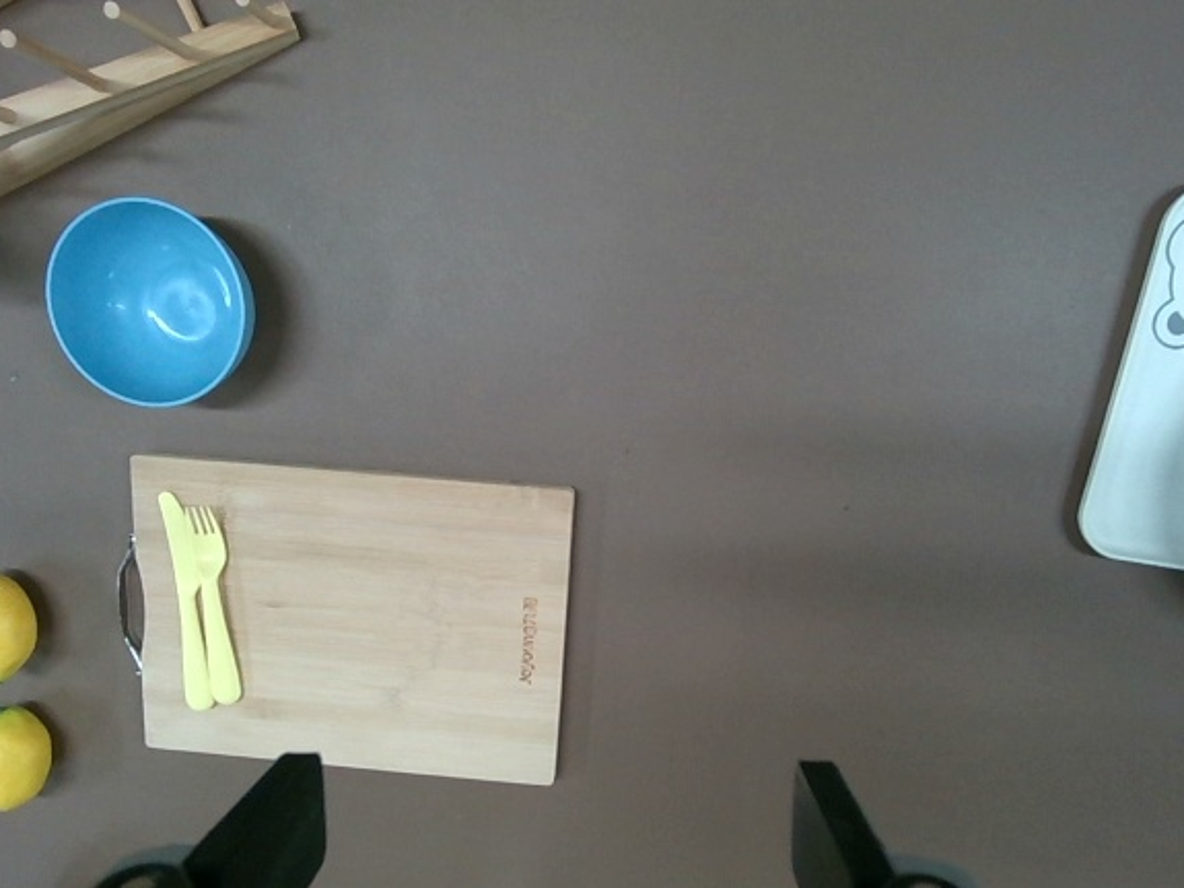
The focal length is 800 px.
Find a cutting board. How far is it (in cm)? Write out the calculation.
Location: (357, 619)
Endpoints: (146, 604), (564, 638)
Apparent size = √((564 - 146)² + (638 - 604)²) = 419 px
Real size ≈ 32.5 cm
Distance = focal length × real size / apparent size = 800 × 32.5 / 419 = 62.1 cm
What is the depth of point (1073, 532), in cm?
58.8
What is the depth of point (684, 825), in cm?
64.5
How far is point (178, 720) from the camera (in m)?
0.633
